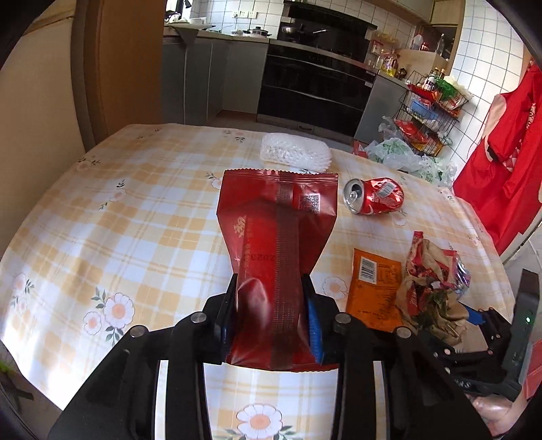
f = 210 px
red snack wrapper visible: yes
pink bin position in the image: no pink bin in view
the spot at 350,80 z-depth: 130 centimetres
